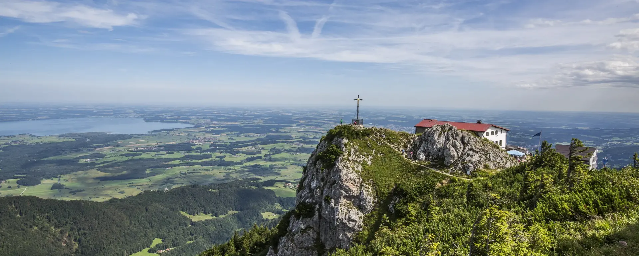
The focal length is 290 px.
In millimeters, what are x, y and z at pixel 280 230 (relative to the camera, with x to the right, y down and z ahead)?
(-6672, 17314, 48844)

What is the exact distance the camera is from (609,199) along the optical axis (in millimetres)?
19734

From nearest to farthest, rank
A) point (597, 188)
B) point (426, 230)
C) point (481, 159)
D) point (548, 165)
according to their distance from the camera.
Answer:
point (597, 188) → point (426, 230) → point (548, 165) → point (481, 159)

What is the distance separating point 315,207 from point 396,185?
40.5ft

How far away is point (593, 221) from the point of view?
59.5 ft

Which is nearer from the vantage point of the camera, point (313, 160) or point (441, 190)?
point (441, 190)

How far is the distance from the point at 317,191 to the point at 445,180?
18740 mm

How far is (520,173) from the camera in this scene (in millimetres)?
37594

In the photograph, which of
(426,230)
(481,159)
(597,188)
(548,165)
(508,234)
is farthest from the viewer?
(481,159)

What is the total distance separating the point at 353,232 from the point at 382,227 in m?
4.29

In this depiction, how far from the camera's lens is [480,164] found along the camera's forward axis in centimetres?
4388

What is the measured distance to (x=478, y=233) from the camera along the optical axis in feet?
57.8

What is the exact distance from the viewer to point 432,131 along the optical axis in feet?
157

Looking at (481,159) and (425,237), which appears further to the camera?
(481,159)

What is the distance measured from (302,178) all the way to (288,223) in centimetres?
1010

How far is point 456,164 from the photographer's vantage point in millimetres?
43844

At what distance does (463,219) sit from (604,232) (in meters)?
13.9

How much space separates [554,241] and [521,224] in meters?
1.85

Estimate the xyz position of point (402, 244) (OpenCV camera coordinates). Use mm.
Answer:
(8088, 11375, 28234)

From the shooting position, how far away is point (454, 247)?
23.9 metres

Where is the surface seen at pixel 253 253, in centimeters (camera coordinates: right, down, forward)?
(-1477, 2802, 6456)

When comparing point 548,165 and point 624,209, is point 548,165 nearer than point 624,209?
No

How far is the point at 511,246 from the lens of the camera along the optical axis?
51.7ft
